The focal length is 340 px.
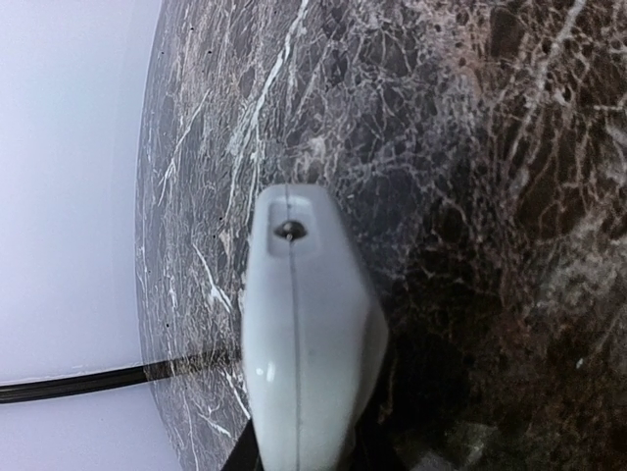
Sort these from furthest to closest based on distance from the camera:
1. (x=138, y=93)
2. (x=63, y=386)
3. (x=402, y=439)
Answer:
(x=63, y=386), (x=138, y=93), (x=402, y=439)

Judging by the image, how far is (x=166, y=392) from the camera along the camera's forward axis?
42.9 cm

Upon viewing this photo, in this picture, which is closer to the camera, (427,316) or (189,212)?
(427,316)

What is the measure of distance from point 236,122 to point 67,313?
0.58 meters

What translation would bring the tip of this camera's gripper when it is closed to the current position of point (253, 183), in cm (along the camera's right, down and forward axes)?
(-2.6, -7.8, 5.9)

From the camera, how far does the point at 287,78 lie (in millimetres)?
124

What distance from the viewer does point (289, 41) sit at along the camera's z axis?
12.1cm

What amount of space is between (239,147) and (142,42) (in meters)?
0.37

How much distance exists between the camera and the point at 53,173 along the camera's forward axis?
1.318 ft

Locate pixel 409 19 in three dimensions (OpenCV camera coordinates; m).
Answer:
(0.029, -0.060, 0.076)

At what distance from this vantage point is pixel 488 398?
0.07m

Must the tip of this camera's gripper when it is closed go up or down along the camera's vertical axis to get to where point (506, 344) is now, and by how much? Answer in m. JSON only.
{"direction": "up", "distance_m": 0.030}

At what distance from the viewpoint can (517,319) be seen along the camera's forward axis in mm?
62

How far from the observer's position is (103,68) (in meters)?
0.37

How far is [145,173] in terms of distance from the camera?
0.39 metres

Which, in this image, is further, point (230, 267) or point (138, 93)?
point (138, 93)

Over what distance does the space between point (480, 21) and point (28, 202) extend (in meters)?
0.58

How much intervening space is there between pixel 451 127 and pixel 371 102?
28 millimetres

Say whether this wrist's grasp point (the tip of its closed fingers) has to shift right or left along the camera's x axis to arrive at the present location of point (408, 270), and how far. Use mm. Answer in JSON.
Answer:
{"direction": "right", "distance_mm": 25}

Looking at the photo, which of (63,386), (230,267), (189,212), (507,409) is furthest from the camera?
(63,386)

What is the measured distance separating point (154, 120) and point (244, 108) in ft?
0.78

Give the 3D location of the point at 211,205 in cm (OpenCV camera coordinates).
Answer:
(-5.7, -1.9, 19.8)

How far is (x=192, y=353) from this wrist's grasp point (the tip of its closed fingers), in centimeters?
20.8

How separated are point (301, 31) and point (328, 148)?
0.171 ft

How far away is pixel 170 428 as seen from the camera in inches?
18.62

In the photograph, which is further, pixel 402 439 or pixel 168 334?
pixel 168 334

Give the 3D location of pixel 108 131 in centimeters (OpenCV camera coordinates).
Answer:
(-29.0, -15.4, 42.1)
